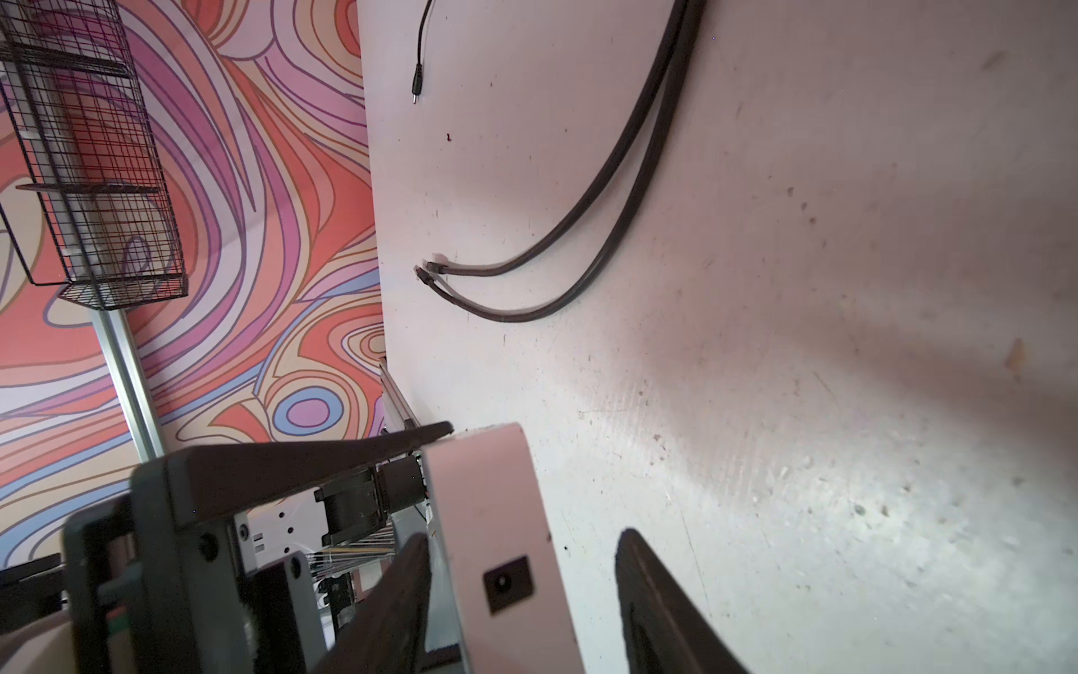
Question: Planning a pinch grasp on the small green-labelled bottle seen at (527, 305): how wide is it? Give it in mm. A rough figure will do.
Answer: Small green-labelled bottle not visible.

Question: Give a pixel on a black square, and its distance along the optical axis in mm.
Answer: (507, 583), 79 mm

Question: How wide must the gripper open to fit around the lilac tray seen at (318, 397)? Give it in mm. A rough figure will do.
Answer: Can't see any lilac tray.

